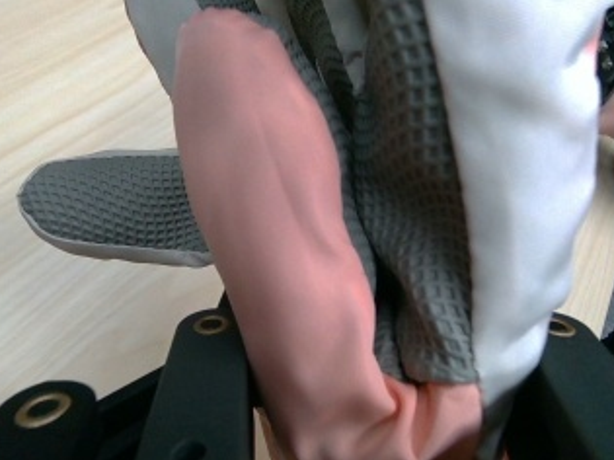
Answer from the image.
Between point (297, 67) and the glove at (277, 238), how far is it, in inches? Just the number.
1.0
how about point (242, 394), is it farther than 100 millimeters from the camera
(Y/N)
N.
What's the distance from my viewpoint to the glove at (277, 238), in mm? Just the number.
60
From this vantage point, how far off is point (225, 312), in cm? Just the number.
8.0
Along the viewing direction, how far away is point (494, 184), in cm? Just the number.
5.4
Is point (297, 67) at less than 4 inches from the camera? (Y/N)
Y.
